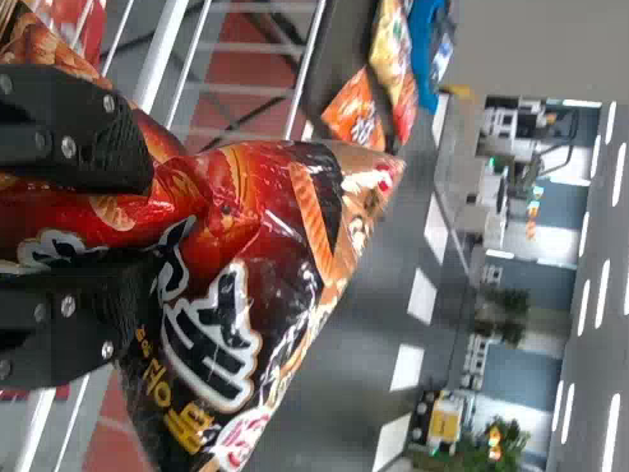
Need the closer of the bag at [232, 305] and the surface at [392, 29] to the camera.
The bag at [232, 305] is closer.
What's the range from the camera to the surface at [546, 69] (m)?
Estimated at 1.854 meters.
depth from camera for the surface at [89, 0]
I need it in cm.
The surface at [89, 0] sits about 26.3 centimeters away.
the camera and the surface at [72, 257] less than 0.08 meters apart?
No.
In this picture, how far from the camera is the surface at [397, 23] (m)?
1.116 meters, roughly.
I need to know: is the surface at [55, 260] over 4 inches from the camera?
Yes.
